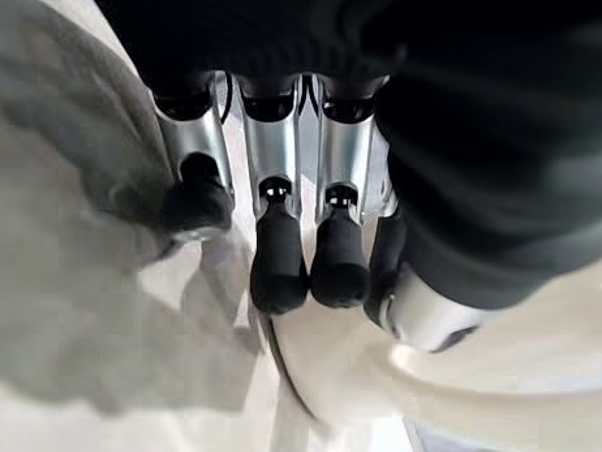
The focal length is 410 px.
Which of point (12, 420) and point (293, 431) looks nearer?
point (12, 420)

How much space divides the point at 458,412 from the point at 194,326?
0.324ft

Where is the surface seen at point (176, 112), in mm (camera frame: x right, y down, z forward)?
(-34, -30, 115)

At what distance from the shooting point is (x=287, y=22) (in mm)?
69

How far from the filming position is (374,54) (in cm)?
6.4

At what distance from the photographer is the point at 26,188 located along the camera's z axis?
93mm

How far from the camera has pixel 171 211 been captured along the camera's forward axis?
0.392ft

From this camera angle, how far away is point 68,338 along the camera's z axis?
0.281ft

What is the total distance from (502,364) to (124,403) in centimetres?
12.6

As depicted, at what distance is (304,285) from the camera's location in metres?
0.133

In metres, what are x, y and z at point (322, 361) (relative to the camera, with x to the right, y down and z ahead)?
(0.009, 0.058, 0.171)

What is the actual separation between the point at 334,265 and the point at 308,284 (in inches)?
0.53

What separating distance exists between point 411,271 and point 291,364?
102 millimetres

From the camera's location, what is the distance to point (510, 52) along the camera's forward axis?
0.049 m

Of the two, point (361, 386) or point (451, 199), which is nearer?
point (451, 199)

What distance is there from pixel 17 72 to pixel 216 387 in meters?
0.102

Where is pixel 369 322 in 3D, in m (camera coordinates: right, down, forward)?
(0.027, 0.038, 0.158)

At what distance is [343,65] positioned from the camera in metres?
0.076

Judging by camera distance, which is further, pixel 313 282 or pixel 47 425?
pixel 313 282

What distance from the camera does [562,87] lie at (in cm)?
4.7

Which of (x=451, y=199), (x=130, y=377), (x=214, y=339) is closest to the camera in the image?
(x=451, y=199)

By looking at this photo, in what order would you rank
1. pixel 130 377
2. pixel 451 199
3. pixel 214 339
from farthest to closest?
1. pixel 214 339
2. pixel 130 377
3. pixel 451 199

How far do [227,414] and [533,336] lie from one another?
0.107 meters
